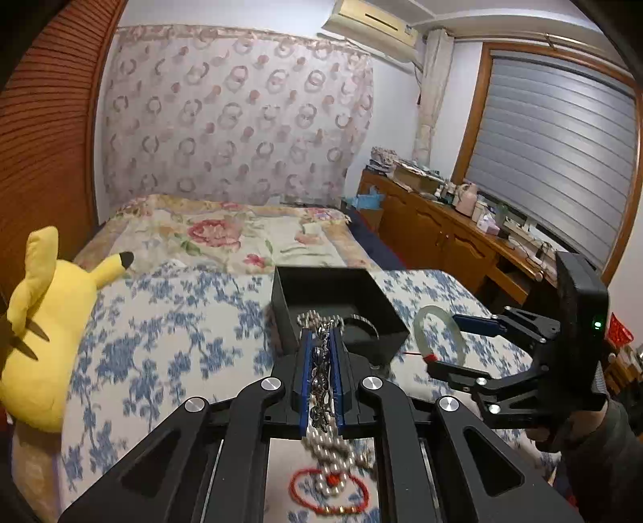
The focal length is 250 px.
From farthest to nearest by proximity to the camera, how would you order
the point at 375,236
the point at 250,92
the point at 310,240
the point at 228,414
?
the point at 250,92 > the point at 375,236 > the point at 310,240 > the point at 228,414

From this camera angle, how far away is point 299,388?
0.258ft

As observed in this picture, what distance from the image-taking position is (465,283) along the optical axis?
1327 millimetres

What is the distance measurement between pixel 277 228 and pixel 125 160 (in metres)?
1.51

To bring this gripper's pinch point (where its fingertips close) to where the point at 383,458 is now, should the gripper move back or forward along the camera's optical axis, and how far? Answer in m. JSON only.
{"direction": "back", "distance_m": 0.076}

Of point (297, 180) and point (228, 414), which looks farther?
point (297, 180)

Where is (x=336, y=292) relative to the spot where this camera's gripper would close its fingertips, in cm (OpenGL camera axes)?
(2.1, 0.9, -21.5)

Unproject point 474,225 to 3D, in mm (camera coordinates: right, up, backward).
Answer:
(976, 306, -1342)

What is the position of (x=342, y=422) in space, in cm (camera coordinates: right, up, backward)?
(0.6, -4.5, -6.6)

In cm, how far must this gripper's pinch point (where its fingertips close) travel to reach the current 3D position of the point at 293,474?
13.4

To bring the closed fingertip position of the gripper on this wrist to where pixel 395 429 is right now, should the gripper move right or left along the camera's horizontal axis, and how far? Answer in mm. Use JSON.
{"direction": "right", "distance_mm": 21}

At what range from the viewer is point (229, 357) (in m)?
0.24

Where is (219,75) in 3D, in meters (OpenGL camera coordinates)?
(-0.770, 1.498, -1.304)

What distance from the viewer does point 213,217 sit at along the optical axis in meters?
1.15

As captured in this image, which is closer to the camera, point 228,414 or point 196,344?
point 228,414

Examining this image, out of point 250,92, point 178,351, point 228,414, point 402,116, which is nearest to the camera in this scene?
point 228,414

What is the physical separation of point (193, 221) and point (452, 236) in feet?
4.91

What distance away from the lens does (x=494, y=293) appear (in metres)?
1.33

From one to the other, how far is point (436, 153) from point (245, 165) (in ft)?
5.49

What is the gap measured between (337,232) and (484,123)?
5.334 ft

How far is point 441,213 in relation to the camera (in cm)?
148.2

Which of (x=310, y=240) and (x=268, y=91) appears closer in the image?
(x=310, y=240)

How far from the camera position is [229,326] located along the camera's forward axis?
0.28 metres

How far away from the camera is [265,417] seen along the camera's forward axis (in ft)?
0.22

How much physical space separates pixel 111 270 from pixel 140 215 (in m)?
0.65

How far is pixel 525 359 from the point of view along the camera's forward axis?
0.32 meters

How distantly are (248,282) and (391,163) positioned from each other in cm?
207.2
